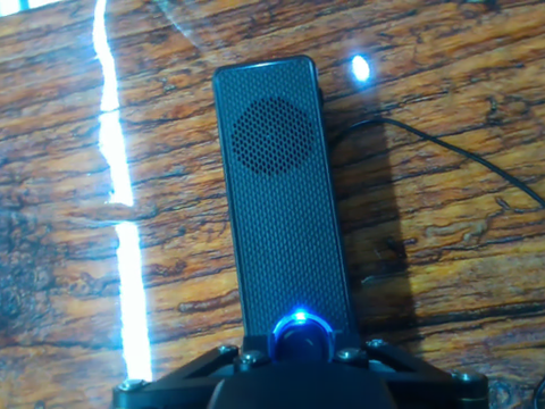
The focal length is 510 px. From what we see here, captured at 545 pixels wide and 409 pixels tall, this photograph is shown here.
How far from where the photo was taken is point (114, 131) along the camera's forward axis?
0.363 metres

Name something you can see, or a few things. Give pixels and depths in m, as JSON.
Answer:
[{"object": "speaker", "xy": [278, 194], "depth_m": 0.273}]

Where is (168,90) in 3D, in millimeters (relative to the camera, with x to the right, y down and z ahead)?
(-71, -78, 358)

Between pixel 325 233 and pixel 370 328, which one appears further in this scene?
pixel 370 328

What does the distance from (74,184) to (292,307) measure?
188mm

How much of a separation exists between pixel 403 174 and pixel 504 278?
88mm

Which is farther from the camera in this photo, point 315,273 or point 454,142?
point 454,142

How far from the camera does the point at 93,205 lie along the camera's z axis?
1.184 ft

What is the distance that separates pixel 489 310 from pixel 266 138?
0.556ft

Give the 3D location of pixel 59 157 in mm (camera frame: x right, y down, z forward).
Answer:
(-147, -33, 369)

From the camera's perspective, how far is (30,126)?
0.376m

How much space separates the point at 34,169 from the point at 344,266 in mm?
236

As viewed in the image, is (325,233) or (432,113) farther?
(432,113)

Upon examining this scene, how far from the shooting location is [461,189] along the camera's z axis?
12.32 inches

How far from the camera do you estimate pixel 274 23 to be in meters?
0.348

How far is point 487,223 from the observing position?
0.308m

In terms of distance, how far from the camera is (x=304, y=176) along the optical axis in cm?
27.2

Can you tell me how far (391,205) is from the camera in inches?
12.62
